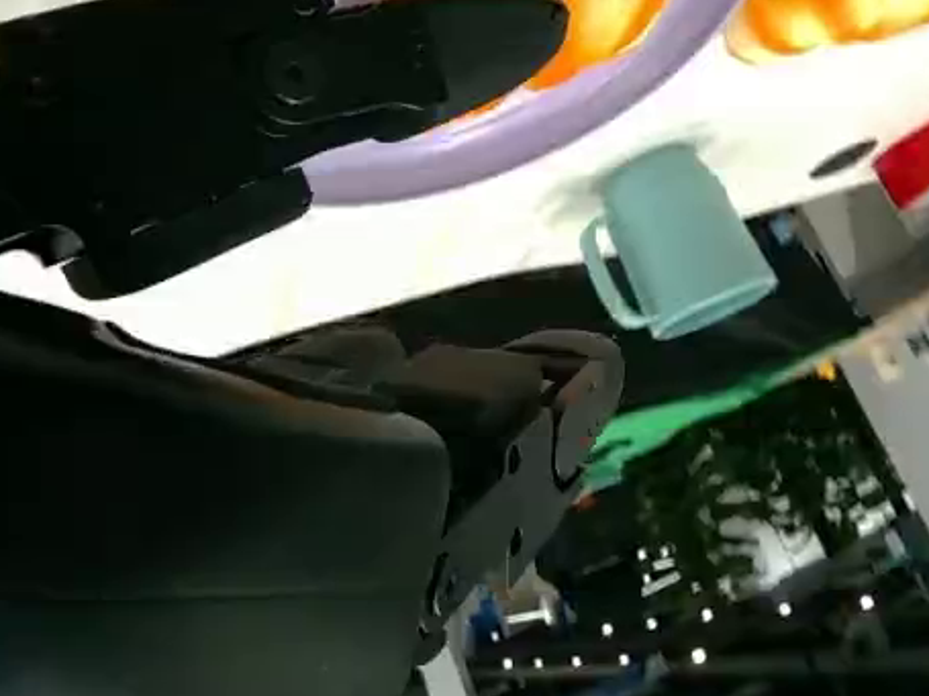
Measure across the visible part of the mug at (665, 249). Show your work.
True size ≈ 11.0 cm
Edge pixels: (618, 169), (708, 323)
Size in the image = √((708 − 618)² + (323 − 169)²) = 178 px
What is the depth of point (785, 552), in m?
3.788
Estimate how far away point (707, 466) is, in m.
3.961
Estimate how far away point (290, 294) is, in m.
0.466
